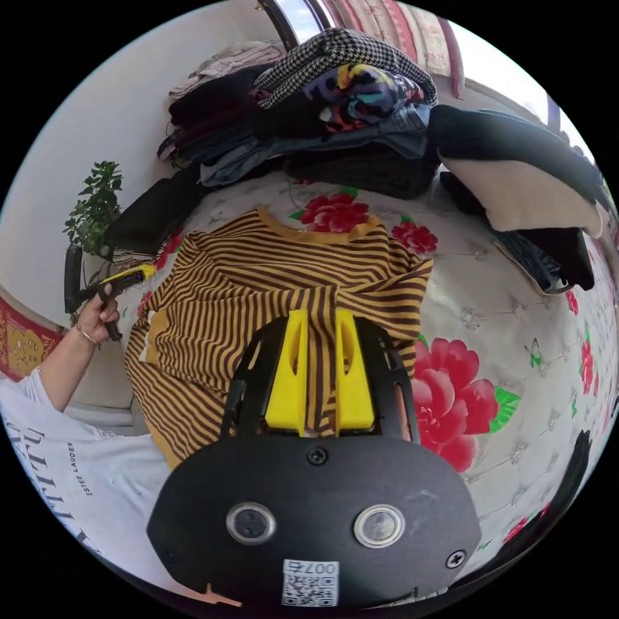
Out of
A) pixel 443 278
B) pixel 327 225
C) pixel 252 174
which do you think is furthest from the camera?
pixel 252 174

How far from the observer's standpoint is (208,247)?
0.427 m

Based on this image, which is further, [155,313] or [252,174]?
[252,174]

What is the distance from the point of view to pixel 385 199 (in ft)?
1.279

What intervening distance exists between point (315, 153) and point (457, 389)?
2.134 feet

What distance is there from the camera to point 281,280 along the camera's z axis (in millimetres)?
339

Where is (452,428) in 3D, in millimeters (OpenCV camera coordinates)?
(211, 169, 190)

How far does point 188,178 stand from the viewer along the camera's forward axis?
0.544 metres

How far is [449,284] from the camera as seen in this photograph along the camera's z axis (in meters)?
0.279

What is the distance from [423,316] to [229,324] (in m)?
0.344

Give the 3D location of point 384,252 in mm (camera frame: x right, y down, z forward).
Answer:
(134, -114, 305)

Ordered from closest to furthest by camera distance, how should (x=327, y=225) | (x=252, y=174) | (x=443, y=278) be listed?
(x=443, y=278) < (x=327, y=225) < (x=252, y=174)

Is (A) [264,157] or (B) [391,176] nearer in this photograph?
(B) [391,176]

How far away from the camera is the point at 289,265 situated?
0.346m

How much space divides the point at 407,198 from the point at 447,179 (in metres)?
0.148

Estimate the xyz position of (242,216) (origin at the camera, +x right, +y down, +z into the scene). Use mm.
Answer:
(-187, -266, 431)

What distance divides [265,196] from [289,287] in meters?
0.376

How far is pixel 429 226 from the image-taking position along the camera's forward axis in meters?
0.334

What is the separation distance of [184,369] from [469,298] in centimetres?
57.4

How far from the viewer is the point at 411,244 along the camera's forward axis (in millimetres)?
327

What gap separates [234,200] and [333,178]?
35.0cm

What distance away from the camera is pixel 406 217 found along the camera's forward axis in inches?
13.99
